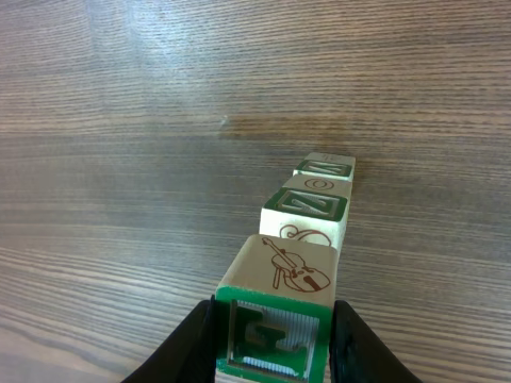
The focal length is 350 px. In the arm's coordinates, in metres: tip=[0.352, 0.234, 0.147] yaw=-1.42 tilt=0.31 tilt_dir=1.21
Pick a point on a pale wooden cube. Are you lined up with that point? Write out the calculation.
Pale wooden cube: at (305, 212)
Going straight down, the gripper lands at: (273, 317)
Error right in the image ≈ -0.001 m
Error up in the image ≈ 0.016 m
Image right, in the arm's axes = (cos(yaw), sin(yaw)) = (cos(-1.42), sin(-1.42)) = (0.150, -0.989)
Image up, in the arm's axes = (-sin(yaw), cos(yaw)) = (0.989, 0.150)
Move = error right · image right + error up · image up = -0.001 · (0.150, -0.989) + 0.016 · (0.989, 0.150) = (0.016, 0.003) m
Goal = tip + move = (0.352, 0.234) + (0.016, 0.003) = (0.368, 0.237) m
Distance to move = √(0.016² + 0.003²) = 0.016 m
Lined up (within 0.02 m)? 0.016 < 0.02, so yes
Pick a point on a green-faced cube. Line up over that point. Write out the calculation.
Green-faced cube: at (276, 286)
Going straight down, the gripper lands at: (273, 317)
Error right in the image ≈ 0.001 m
Error up in the image ≈ 0.012 m
Image right, in the arm's axes = (cos(yaw), sin(yaw)) = (cos(-1.42), sin(-1.42)) = (0.150, -0.989)
Image up, in the arm's axes = (-sin(yaw), cos(yaw)) = (0.989, 0.150)
Move = error right · image right + error up · image up = 0.001 · (0.150, -0.989) + 0.012 · (0.989, 0.150) = (0.012, 0.001) m
Goal = tip + move = (0.352, 0.234) + (0.012, 0.001) = (0.364, 0.235) m
Distance to move = √(0.012² + 0.001²) = 0.012 m
Already lined up (within 0.02 m)? 0.012 < 0.02, so yes
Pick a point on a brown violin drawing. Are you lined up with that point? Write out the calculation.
Brown violin drawing: at (305, 278)
Going straight down, the gripper lands at: (273, 317)
Error right in the image ≈ 0.008 m
Error up in the image ≈ 0.012 m
Image right, in the arm's axes = (cos(yaw), sin(yaw)) = (cos(-1.42), sin(-1.42)) = (0.150, -0.989)
Image up, in the arm's axes = (-sin(yaw), cos(yaw)) = (0.989, 0.150)
Move = error right · image right + error up · image up = 0.008 · (0.150, -0.989) + 0.012 · (0.989, 0.150) = (0.013, -0.006) m
Goal = tip + move = (0.352, 0.234) + (0.013, -0.006) = (0.365, 0.228) m
Distance to move = √(0.013² + (-0.006)²) = 0.014 m
Lined up (within 0.02 m)? 0.014 < 0.02, so yes
